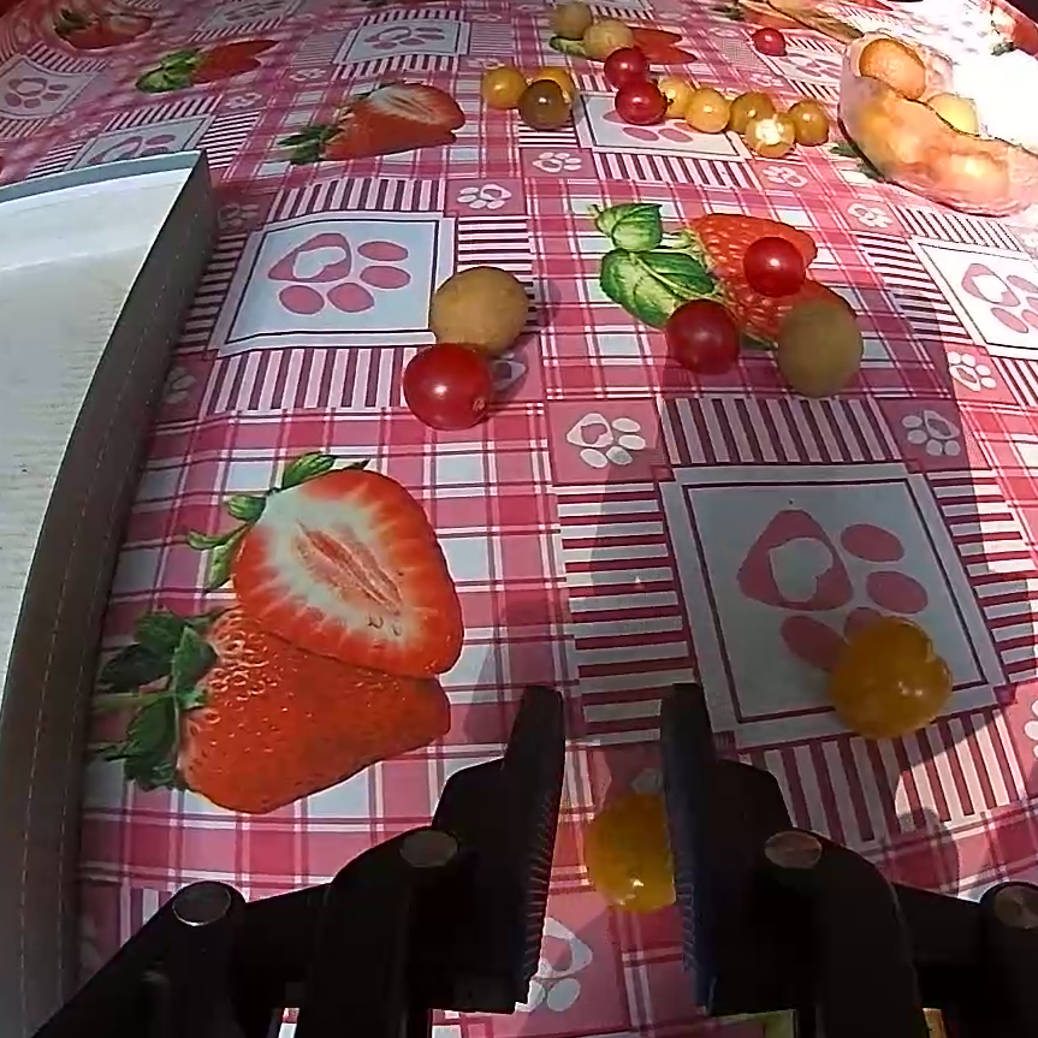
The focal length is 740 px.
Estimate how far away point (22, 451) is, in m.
0.161
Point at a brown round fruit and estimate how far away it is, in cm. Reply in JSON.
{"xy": [481, 309], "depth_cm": 18.7}
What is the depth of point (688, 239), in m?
0.251
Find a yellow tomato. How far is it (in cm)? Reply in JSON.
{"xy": [628, 852], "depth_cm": 11.8}
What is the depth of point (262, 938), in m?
0.066
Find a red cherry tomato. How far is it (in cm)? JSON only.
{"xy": [448, 380], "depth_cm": 17.4}
